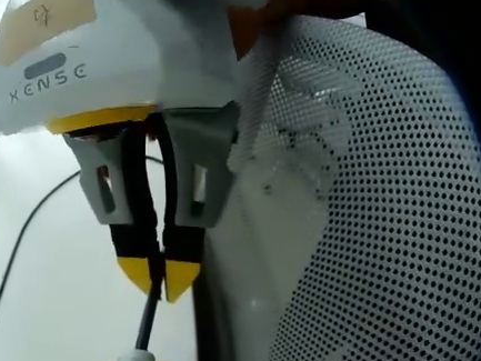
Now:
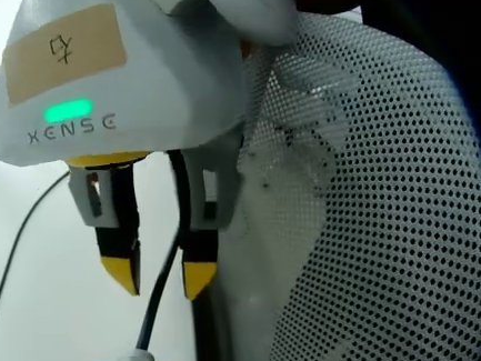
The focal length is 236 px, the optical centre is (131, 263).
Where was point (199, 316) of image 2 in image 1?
[201, 319]
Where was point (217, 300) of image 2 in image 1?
[218, 304]
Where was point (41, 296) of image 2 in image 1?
[43, 295]
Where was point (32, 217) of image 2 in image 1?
[35, 216]
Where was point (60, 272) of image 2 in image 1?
[63, 272]
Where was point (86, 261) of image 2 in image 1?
[88, 261]
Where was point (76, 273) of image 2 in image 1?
[78, 273]
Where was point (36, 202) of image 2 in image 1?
[39, 202]
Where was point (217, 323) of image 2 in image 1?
[218, 325]
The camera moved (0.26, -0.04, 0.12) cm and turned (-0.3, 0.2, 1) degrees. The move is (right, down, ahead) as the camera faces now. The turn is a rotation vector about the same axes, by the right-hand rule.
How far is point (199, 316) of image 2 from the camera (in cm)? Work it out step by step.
Same point in image 1: (201, 319)
Lens distortion: small
Corrected for the turn = (201, 319) rotated by (0.3, -0.2, -1) degrees = (201, 316)
Parallax in x = 201 - 199 = 2 px, too small to triangulate
Depth by eye ≈ 21.1 cm
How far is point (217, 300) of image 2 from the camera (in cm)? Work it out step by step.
Same point in image 1: (218, 304)
Lens distortion: too large to triangulate
Depth by eye ≈ 21.3 cm
